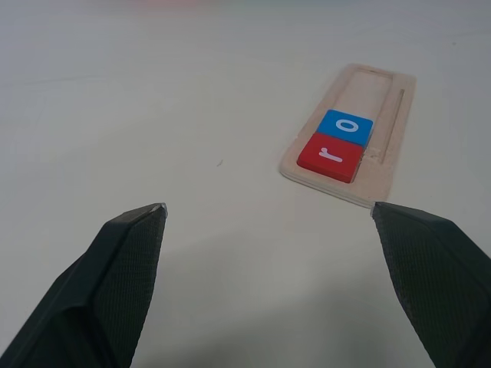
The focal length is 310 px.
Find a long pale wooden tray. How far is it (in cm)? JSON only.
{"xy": [377, 95], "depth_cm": 24.8}
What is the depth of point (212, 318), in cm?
11.1
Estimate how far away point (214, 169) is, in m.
0.179
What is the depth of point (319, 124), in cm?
20.2
